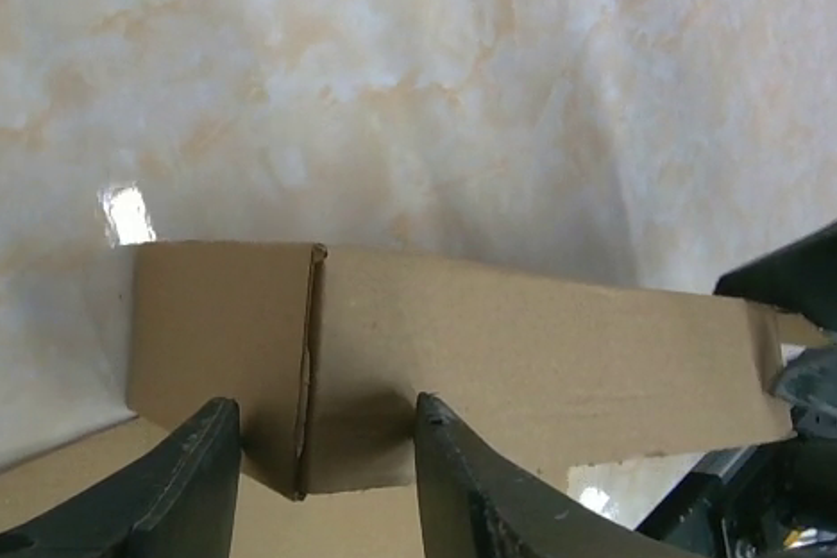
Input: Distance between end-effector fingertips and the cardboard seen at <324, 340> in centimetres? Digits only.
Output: 2.1
